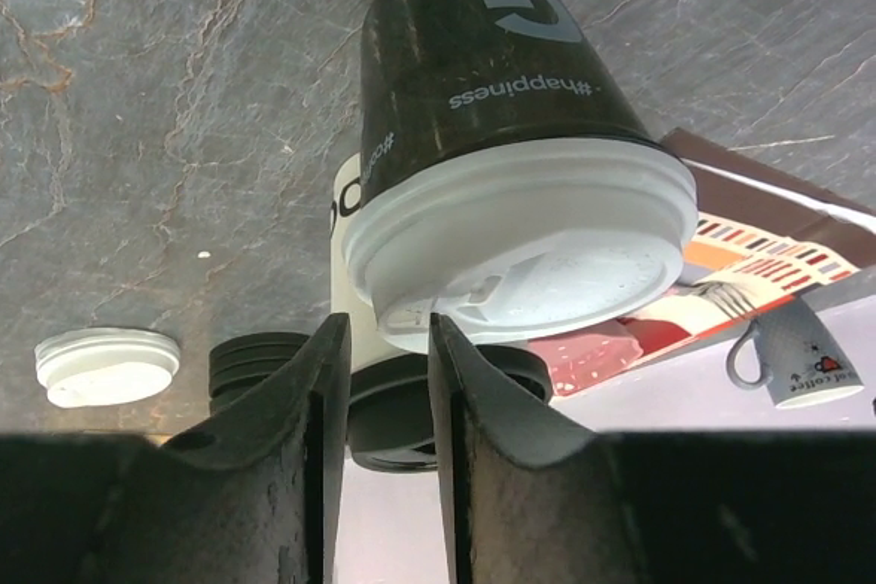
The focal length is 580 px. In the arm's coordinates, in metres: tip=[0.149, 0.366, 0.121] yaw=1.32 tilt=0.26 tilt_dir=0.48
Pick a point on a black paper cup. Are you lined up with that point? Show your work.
Black paper cup: at (504, 49)
Where the gripper would land: (389, 323)
Error right in the image ≈ 0.037 m
Error up in the image ≈ 0.041 m
Image right, in the arm's axes = (cos(yaw), sin(yaw)) = (cos(1.32), sin(1.32)) = (0.248, 0.969)
Image up, in the arm's axes = (-sin(yaw), cos(yaw)) = (-0.969, 0.248)
Move = error right * image right + error up * image up = 0.037 * (0.248, 0.969) + 0.041 * (-0.969, 0.248) = (-0.031, 0.046) m
Goal = tip + move = (0.149, 0.366) + (-0.031, 0.046) = (0.118, 0.412) m
Distance to move = sqrt((-0.031)^2 + 0.046^2) = 0.055 m
Lined up (within 0.02 m)? 0.055 >= 0.02, so no
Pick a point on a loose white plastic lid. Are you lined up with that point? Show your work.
Loose white plastic lid: at (106, 364)
Where the gripper would land: (389, 323)
Error right in the image ≈ -0.170 m
Error up in the image ≈ -0.222 m
Image right, in the arm's axes = (cos(yaw), sin(yaw)) = (cos(1.32), sin(1.32)) = (0.248, 0.969)
Image up, in the arm's axes = (-sin(yaw), cos(yaw)) = (-0.969, 0.248)
Move = error right * image right + error up * image up = -0.170 * (0.248, 0.969) + (-0.222) * (-0.969, 0.248) = (0.173, -0.220) m
Goal = tip + move = (0.149, 0.366) + (0.173, -0.220) = (0.322, 0.146) m
Distance to move = sqrt(0.173^2 + (-0.220)^2) = 0.280 m
Lined up (within 0.02 m)? 0.280 >= 0.02, so no
